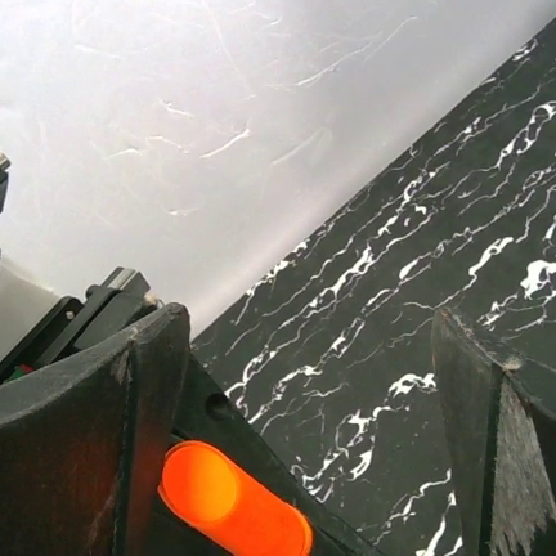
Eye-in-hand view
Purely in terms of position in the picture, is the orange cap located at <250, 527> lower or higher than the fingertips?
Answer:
Lower.
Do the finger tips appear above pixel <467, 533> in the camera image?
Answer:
Yes.
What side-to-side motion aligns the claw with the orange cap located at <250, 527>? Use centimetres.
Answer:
1.4cm left.
